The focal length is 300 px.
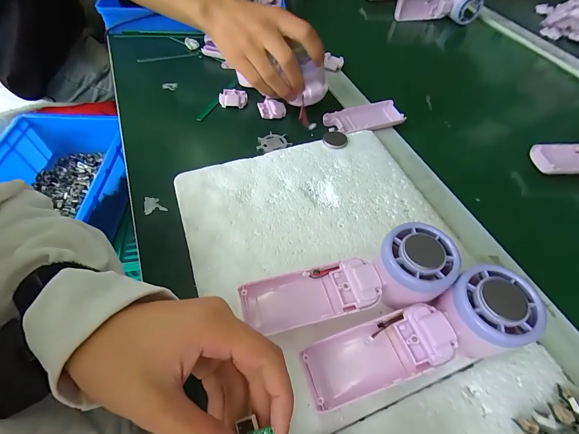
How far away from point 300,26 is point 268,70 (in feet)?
0.184

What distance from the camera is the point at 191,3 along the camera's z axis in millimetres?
354

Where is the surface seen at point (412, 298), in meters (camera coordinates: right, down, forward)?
(0.094, 0.062, 0.226)

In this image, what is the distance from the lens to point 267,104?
1.350ft

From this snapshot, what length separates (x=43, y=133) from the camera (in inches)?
28.71

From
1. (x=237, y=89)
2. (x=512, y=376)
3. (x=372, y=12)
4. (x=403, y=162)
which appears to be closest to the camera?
(x=512, y=376)

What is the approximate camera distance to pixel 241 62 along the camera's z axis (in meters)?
0.341

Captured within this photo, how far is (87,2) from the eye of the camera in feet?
2.566

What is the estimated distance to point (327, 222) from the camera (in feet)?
0.984

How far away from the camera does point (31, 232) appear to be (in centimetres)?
23.4

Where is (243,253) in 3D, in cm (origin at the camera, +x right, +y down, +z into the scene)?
(-4.3, 3.4, 27.7)

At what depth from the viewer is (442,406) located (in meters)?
0.212

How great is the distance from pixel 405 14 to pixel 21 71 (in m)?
0.872

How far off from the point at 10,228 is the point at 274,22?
31.4 centimetres

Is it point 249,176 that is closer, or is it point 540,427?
point 540,427

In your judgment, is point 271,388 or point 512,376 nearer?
point 271,388

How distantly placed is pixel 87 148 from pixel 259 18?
670 mm

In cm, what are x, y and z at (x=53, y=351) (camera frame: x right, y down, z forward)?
(-13.4, 7.6, 16.8)

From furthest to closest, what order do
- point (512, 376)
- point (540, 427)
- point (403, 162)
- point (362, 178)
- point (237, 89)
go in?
point (237, 89) > point (403, 162) > point (362, 178) > point (512, 376) > point (540, 427)

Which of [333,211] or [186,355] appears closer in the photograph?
[186,355]

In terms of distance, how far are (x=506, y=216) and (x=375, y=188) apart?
0.642ft

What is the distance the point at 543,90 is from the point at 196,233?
0.778 m

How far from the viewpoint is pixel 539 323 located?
192 millimetres
